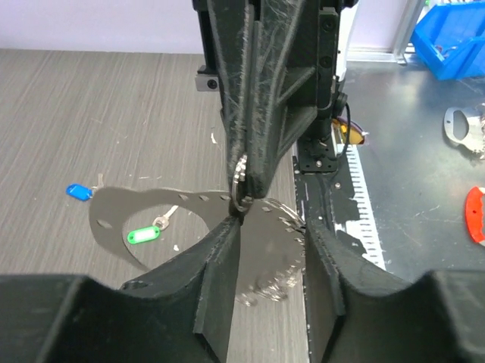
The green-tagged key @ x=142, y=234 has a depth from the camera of 20.0 inches.
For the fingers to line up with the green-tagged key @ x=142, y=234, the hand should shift 8.0 inches left.
